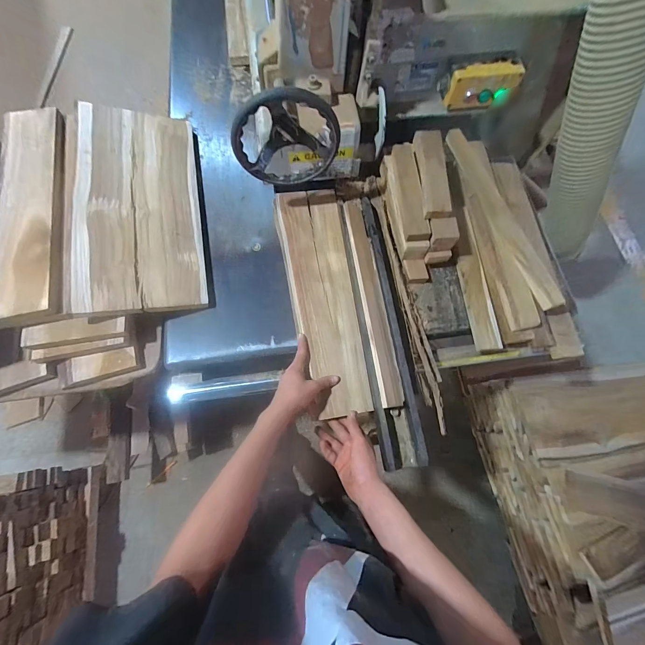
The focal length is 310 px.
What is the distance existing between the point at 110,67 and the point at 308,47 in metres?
0.73

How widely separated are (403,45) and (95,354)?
869 millimetres

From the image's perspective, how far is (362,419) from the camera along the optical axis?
68.8cm

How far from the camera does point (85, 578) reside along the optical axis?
3.493 feet

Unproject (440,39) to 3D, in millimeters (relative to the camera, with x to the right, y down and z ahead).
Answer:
(234, -559, 618)

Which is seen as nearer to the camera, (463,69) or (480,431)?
(463,69)

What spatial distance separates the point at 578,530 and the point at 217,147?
141.6 centimetres

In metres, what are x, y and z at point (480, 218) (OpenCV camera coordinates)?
(0.365, -0.239, 0.720)

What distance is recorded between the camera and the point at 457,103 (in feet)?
2.27

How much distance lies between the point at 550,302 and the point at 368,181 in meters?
0.48

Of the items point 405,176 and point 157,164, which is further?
point 157,164

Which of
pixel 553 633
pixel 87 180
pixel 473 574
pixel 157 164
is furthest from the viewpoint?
pixel 473 574

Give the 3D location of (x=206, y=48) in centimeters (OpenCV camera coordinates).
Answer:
(-33.6, -79.2, 90.6)

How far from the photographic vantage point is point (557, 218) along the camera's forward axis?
2.792ft

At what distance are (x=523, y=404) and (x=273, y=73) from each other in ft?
3.57

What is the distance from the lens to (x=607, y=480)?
888 millimetres

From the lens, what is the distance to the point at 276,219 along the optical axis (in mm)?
735

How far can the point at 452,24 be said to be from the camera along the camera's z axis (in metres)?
0.60

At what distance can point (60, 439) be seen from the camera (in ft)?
4.55

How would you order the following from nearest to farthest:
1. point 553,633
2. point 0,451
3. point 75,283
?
point 75,283 < point 553,633 < point 0,451

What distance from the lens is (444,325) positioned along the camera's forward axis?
2.241ft

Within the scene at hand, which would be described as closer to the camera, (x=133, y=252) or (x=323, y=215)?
(x=133, y=252)

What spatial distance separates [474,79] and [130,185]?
0.76 m
